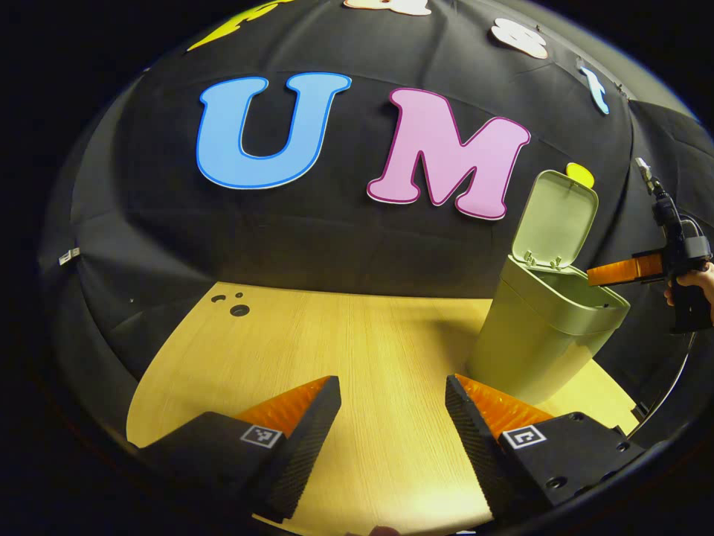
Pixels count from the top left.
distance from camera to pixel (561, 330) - 213 millimetres
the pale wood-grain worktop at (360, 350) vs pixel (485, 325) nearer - pixel (485, 325)
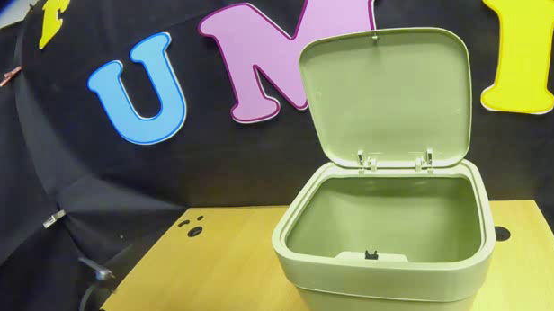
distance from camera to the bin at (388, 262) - 196 millimetres
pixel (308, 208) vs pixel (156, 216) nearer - pixel (308, 208)
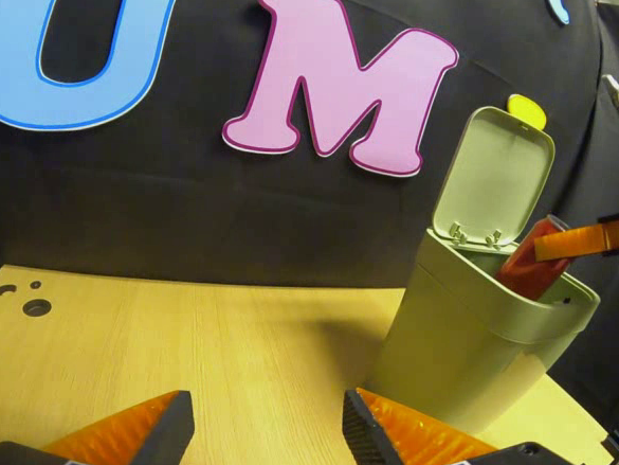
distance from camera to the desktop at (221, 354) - 476 millimetres
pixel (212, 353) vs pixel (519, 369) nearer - pixel (519, 369)
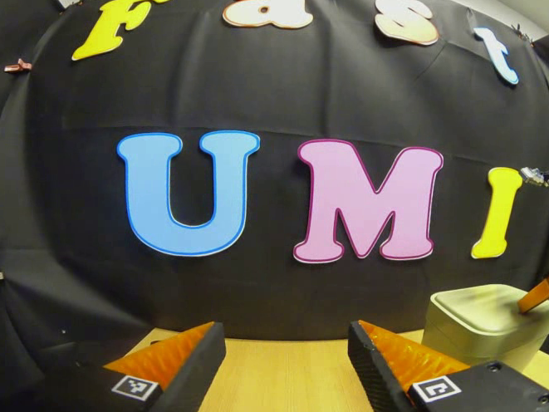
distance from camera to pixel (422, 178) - 568 millimetres
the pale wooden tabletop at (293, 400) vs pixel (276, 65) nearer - the pale wooden tabletop at (293, 400)
